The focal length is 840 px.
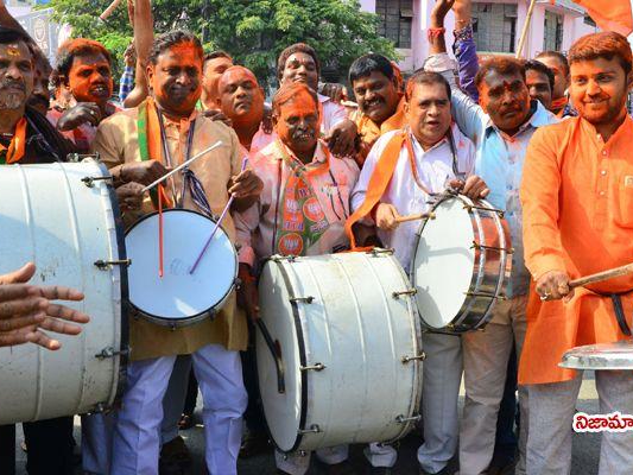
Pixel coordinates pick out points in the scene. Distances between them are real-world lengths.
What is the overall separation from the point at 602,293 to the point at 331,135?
1819 millimetres

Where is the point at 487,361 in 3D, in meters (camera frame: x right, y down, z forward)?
(0.94, 0.68, 4.60)

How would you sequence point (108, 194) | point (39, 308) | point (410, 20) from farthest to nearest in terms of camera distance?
point (410, 20) → point (108, 194) → point (39, 308)

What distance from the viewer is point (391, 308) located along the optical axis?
4.08 meters

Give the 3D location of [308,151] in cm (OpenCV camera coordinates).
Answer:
(-5, -49, 481)

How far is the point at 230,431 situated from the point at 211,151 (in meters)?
1.44

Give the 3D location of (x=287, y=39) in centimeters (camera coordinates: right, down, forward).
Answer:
(-91, -633, 2693)

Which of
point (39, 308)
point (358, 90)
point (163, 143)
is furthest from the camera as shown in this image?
point (358, 90)

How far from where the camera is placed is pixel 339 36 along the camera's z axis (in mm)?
28116

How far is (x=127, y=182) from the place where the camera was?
13.1 ft

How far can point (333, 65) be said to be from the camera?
90.3ft

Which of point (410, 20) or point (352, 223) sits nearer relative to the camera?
point (352, 223)

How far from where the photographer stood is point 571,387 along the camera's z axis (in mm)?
4038

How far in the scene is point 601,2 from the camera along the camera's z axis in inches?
286

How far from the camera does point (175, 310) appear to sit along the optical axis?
148 inches

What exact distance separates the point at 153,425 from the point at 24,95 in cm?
169

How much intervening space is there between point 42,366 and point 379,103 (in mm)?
3028

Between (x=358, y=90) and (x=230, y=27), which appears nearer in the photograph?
(x=358, y=90)

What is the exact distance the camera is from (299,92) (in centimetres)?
477

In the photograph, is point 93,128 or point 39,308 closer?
point 39,308

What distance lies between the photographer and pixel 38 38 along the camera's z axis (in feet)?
85.9

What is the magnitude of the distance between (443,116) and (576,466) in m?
2.23

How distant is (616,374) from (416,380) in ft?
3.08
